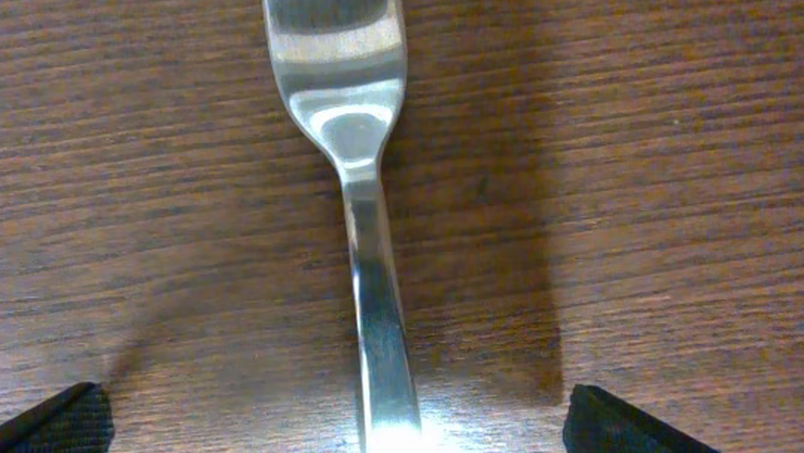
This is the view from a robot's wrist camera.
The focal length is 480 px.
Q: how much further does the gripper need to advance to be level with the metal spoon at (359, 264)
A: 1.0 centimeters
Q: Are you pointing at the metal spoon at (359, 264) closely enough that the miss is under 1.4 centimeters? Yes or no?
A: No
